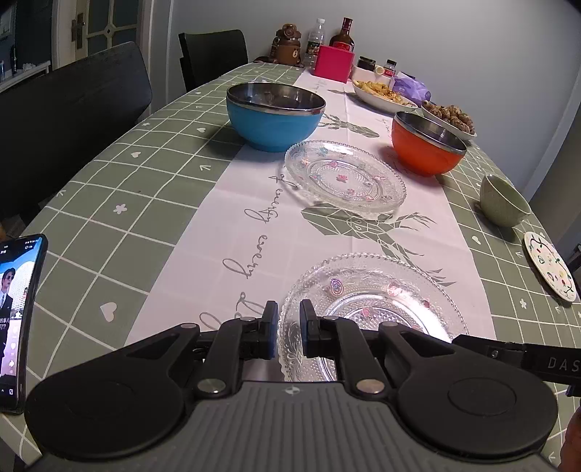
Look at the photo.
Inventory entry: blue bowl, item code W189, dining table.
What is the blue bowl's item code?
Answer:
W189
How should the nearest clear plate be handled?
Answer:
Grip it gently by the rim and keep it level, as it may be breakable.
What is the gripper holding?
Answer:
Nothing
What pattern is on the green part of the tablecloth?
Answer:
It has a grid of pale lines with small hearts and flowers.
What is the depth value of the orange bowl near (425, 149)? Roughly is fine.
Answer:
33 centimeters
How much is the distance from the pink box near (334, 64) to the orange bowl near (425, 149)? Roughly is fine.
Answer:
63 centimeters
